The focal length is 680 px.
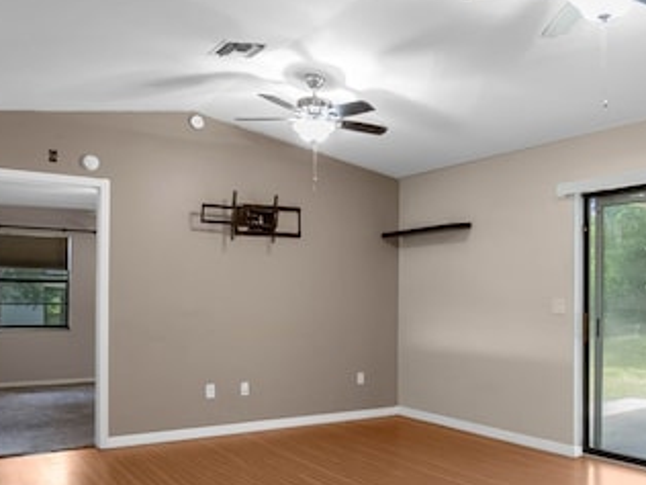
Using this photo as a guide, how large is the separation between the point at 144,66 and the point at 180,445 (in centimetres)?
307

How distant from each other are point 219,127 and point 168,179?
2.22 feet

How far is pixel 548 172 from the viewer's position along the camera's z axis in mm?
5484

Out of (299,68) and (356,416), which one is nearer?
(299,68)

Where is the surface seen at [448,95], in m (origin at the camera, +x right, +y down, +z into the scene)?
(0.92, -1.05, 4.86)

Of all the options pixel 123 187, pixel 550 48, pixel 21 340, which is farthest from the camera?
pixel 21 340

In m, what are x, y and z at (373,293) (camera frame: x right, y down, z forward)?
(0.55, 0.54, 7.08)

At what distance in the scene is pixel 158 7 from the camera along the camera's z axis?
366 centimetres

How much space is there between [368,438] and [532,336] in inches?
67.2

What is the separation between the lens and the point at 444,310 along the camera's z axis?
6557 millimetres

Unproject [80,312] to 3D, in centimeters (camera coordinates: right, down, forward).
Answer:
(-345, 104, 1050)

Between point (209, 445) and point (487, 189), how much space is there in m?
3.31

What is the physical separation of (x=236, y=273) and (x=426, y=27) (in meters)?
3.30

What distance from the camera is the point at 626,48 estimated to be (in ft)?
12.1

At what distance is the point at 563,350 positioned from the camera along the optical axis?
5.24 metres

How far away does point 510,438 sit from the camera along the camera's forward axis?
570 centimetres

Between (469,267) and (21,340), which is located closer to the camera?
(469,267)

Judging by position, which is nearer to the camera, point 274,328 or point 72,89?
point 72,89

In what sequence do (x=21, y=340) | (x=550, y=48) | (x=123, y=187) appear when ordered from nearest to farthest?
(x=550, y=48) < (x=123, y=187) < (x=21, y=340)

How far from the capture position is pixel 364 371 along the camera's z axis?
22.9 ft

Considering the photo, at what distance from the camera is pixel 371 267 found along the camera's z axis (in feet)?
23.3

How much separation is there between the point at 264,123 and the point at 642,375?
152 inches

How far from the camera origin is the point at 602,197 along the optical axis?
5.13 m
